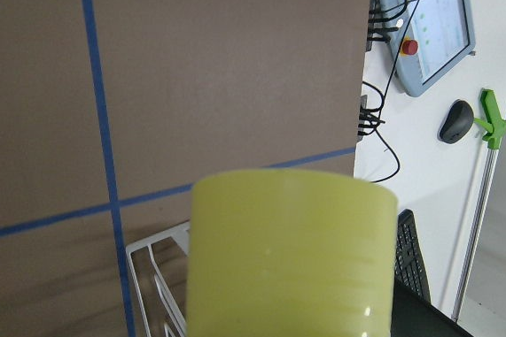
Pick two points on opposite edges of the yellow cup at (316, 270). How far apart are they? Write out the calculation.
Actual size: about 5.8 cm
Endpoints: (189, 269), (393, 272)
Size in the image = sqrt((393 - 189)^2 + (272 - 269)^2) = 204 px
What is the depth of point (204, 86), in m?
0.498
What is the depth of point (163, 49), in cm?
45.8
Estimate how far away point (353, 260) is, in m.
0.104
